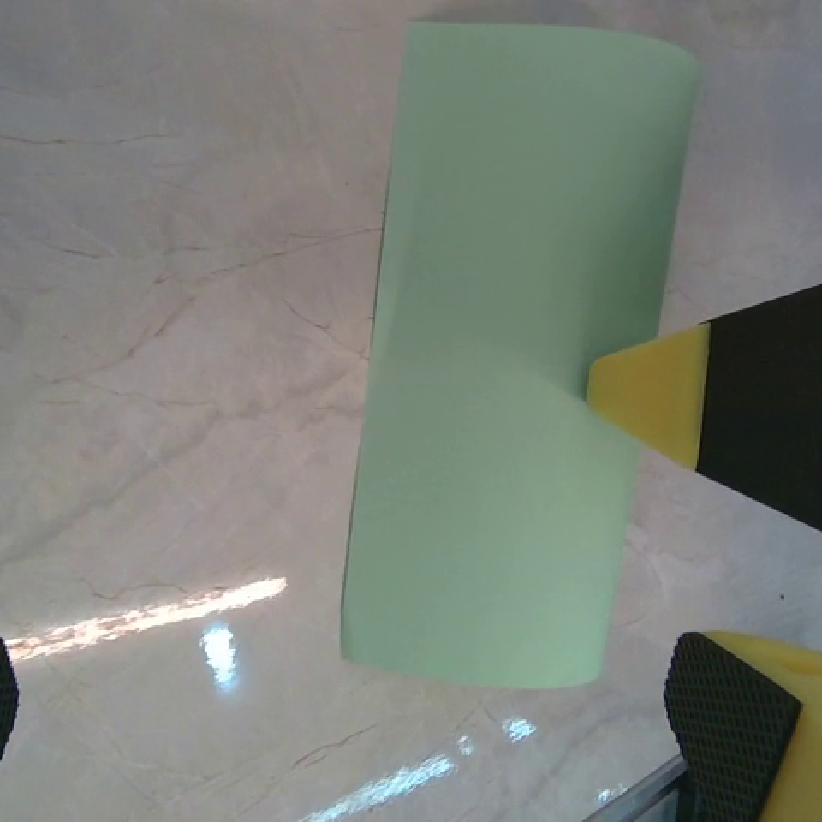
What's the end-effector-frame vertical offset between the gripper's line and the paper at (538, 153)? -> 2 inches up in the tool frame.
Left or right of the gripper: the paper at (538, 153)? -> Going by the photo, right.
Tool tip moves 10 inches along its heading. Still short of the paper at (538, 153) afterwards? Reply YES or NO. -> NO
